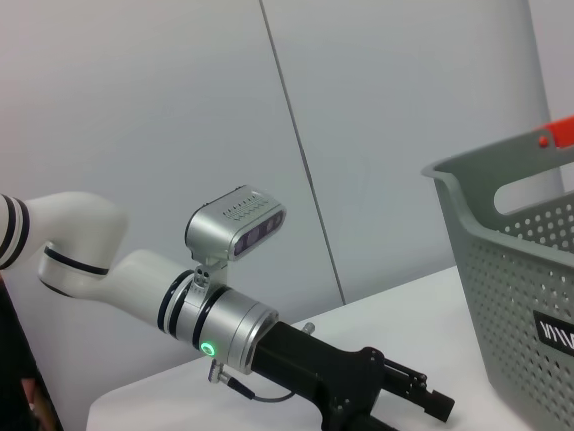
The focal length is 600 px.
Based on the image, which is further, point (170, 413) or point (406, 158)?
point (406, 158)

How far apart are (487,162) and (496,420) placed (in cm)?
20.7

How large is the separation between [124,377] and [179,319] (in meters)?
0.342

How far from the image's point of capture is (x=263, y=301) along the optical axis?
81.6cm

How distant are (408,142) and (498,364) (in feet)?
1.388

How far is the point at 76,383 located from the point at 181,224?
24.2 cm

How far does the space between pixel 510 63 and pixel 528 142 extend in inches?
14.27

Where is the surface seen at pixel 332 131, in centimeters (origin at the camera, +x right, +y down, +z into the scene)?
(6.0, -11.1, 80.5)

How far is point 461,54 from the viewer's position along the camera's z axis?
823mm

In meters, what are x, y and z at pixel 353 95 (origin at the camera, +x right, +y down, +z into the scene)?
(0.087, -0.158, 0.802)

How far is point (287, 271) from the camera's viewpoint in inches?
32.23

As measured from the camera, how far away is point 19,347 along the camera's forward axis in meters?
0.740

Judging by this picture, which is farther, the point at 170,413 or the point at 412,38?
the point at 412,38

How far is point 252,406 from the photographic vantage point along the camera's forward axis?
1.972ft

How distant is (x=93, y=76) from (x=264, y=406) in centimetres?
43.3

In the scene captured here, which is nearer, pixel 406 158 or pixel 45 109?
pixel 45 109

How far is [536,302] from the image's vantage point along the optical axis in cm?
37.0

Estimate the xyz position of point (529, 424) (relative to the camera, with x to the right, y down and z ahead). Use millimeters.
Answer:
(175, 151, 441)

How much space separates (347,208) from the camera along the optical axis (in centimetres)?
82.5

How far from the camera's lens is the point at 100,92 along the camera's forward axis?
734 mm

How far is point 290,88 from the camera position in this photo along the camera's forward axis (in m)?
0.783
